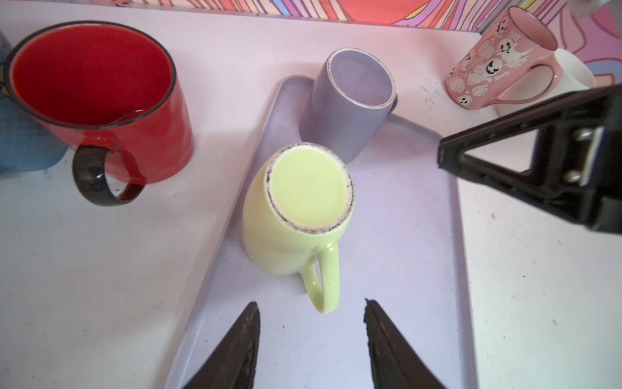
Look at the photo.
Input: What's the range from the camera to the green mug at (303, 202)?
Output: 0.127 m
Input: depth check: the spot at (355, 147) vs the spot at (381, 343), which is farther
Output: the spot at (355, 147)
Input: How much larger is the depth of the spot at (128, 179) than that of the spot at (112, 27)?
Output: 0.027 m
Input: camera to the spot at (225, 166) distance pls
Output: 0.232 m
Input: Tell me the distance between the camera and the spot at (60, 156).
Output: 0.192 m
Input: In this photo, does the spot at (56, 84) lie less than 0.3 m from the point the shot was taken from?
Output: yes
